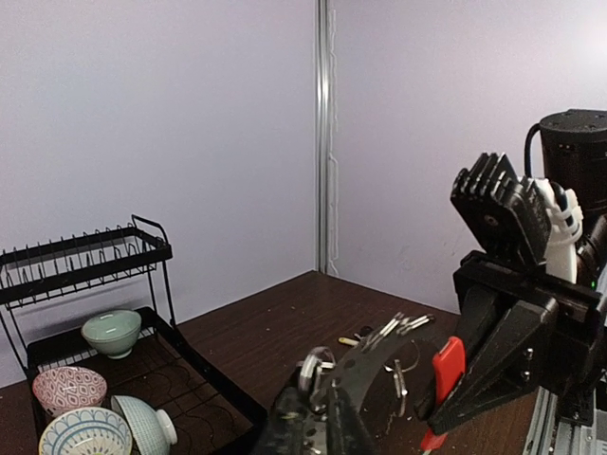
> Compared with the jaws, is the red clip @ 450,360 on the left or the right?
right
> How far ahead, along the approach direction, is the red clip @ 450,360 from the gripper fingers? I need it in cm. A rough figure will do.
3
